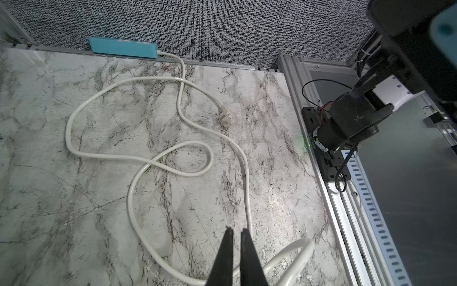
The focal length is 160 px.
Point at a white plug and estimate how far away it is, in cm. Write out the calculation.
Position in the image: (226, 118)
Edges: (225, 105), (225, 127)
Apparent span = 127 - 105 = 22 px
Real span ≈ 5.2 cm
Distance from the camera = focal length · real span / apparent span = 160 · 5.2 / 22 = 37.8 cm
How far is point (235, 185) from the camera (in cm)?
32.3
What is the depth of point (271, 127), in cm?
40.5
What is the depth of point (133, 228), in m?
0.260
